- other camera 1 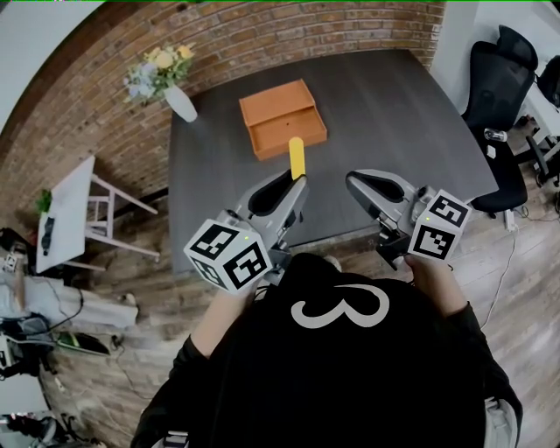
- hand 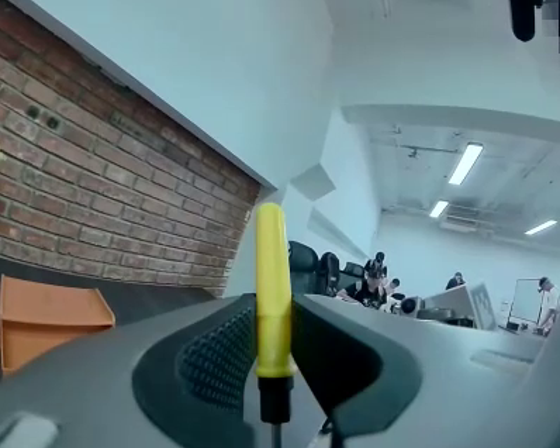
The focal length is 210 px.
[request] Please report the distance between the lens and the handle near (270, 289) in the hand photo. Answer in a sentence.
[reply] Looking through the camera, the handle near (270, 289) in the hand photo is about 11.3 cm away.
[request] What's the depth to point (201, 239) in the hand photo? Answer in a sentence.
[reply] Along the camera's viewing axis, point (201, 239) in the hand photo is 102.5 cm out.
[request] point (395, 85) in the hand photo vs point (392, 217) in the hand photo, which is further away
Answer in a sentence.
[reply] Of the two, point (395, 85) in the hand photo and point (392, 217) in the hand photo, the farther is point (392, 217) in the hand photo.
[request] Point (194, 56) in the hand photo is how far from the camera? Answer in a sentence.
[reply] In camera coordinates, point (194, 56) in the hand photo has a depth of 58.2 cm.
